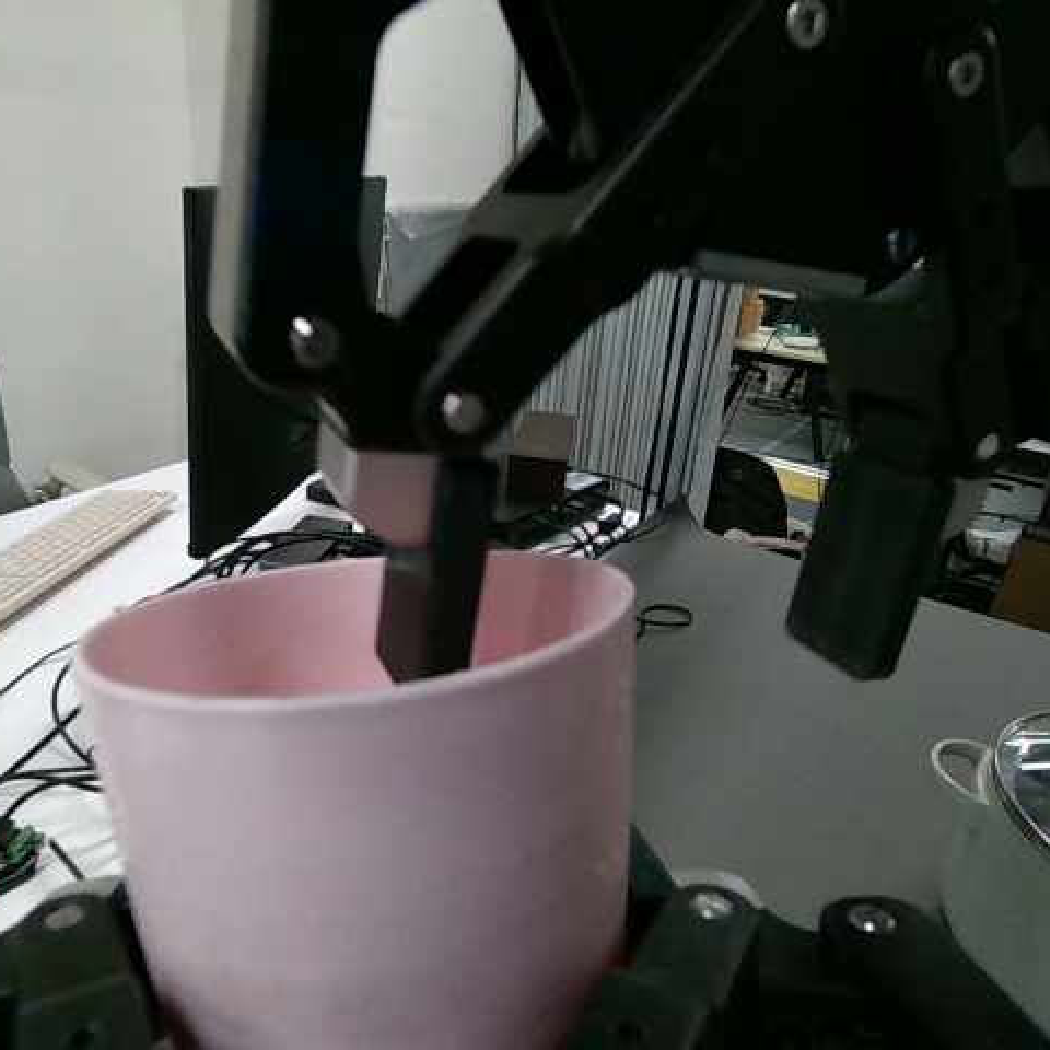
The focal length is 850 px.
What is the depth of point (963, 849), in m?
0.587
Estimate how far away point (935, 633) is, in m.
1.020
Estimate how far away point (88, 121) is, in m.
2.224
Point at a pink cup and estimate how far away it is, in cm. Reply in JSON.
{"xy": [377, 865], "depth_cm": 8.4}
